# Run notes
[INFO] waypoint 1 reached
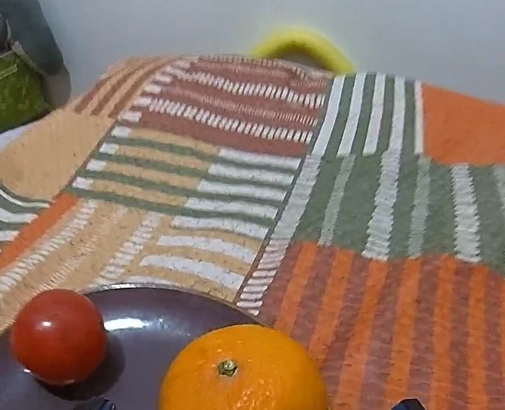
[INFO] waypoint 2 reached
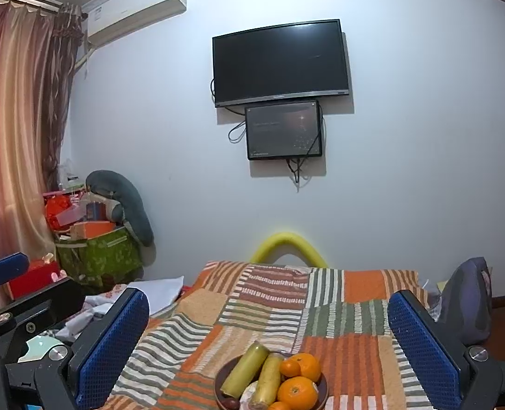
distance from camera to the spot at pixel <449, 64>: 117 cm.
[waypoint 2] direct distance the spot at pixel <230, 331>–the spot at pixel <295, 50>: 135 cm.
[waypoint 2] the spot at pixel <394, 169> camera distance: 137 cm.
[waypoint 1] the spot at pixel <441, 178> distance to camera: 31 cm.
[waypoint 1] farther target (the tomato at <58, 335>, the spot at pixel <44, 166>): The spot at pixel <44, 166>.
